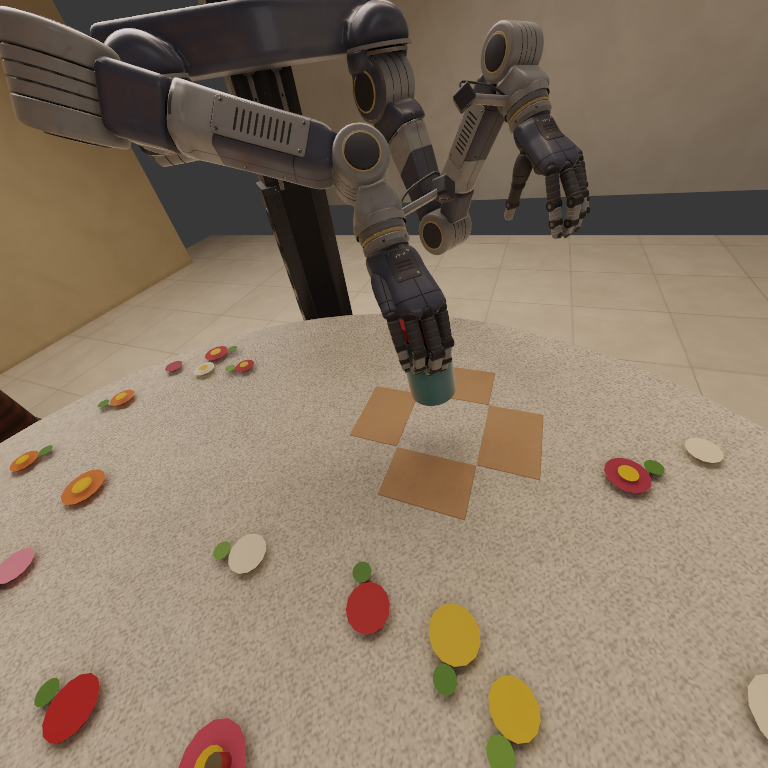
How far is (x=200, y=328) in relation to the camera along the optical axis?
249.5cm

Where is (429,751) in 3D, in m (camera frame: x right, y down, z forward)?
(0.041, 0.334, 0.298)

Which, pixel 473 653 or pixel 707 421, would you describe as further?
pixel 707 421

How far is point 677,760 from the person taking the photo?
27.7cm

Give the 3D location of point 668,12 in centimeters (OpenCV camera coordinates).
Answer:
(224.1, -292.7, 258.1)

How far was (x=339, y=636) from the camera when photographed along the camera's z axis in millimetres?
369

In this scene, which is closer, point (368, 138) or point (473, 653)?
point (473, 653)

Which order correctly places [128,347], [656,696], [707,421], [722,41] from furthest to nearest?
[722,41], [128,347], [707,421], [656,696]

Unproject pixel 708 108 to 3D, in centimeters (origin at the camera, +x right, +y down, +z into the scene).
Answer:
(280.6, -238.2, 283.4)

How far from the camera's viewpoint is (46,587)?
0.452 meters

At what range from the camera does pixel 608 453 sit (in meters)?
0.489

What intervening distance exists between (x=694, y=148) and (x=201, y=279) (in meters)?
4.797

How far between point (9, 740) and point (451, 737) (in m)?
0.456

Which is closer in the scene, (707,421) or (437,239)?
(707,421)

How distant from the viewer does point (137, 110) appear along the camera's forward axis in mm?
332

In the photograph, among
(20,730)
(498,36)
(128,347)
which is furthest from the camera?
(128,347)

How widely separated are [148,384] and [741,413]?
2.126m

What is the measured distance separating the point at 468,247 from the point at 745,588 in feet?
9.829

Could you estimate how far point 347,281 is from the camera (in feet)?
9.057

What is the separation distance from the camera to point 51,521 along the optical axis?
0.529 meters

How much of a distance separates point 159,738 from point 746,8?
4.807m

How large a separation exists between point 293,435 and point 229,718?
360 mm

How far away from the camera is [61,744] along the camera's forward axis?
0.333 meters
